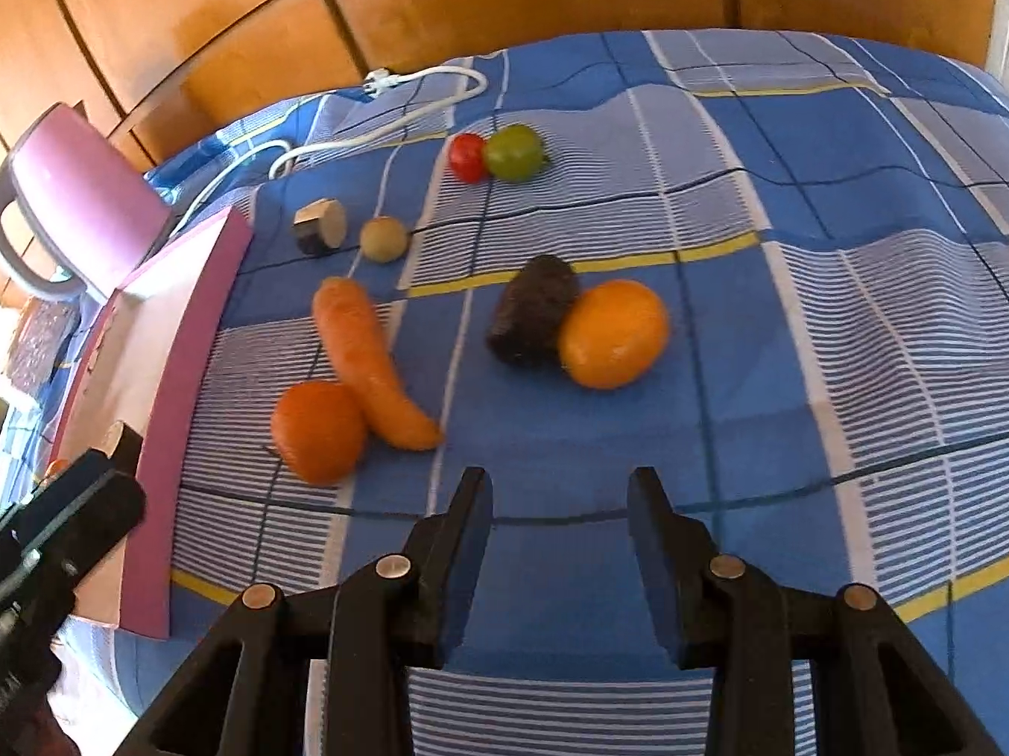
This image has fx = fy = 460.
Of the green tomato seen at [513, 154] and the dark avocado seen at [537, 299], the more remote from the camera is the green tomato.
The actual length of the dark avocado seen at [537, 299] is close to 4.0cm.
